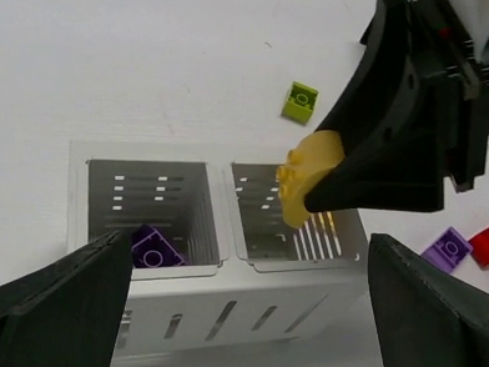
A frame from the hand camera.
<question>If the gripper's shell got scuffed by the purple lego located at x=450, y=249, which side, right or left in the camera's view, would the scuff least likely be on?</question>
<answer>Left.</answer>
<question>Which edge should a side-to-side scan start from, right or left, if the yellow curved lego located at x=317, y=155 is meant to come ahead of the purple lego located at x=450, y=249?</question>
<answer>Left.</answer>
<question>Dragging both straight at the camera, does the yellow curved lego located at x=317, y=155 reach it before the purple lego located at x=450, y=249?</question>
<answer>Yes.</answer>
